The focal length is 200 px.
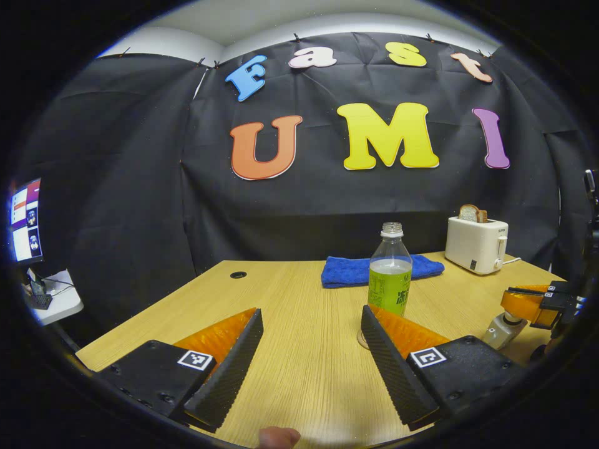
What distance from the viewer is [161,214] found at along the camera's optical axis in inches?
25.14

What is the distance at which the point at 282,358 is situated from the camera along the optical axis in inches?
8.72

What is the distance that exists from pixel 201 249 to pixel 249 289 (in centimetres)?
40.7

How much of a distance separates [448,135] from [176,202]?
1.106 m

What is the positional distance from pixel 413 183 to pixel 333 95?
0.484 meters

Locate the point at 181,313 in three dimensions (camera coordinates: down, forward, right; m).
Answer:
(0.212, 0.329, -0.254)

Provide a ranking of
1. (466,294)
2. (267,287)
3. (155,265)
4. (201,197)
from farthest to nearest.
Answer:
(201,197) → (155,265) → (267,287) → (466,294)

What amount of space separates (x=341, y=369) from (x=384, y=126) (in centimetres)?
75.8

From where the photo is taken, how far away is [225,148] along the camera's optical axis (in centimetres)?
71.2

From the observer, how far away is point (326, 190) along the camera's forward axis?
2.120 feet

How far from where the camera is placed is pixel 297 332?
285 millimetres

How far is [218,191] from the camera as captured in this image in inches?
28.41

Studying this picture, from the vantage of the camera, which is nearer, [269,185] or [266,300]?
[266,300]

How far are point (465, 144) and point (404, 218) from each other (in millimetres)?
449

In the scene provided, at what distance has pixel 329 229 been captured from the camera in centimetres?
65.7

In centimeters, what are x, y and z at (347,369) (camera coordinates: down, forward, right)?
(21.3, 18.7, 5.9)

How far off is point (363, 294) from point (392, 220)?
0.333 metres

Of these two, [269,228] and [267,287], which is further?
[269,228]

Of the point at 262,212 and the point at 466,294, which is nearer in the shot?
the point at 466,294

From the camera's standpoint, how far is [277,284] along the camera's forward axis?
49.0cm

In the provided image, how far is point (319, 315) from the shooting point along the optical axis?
0.333 metres

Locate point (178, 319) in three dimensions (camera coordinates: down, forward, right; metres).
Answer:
(0.216, 0.306, -0.249)

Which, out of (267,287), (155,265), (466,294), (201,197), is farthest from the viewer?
(201,197)
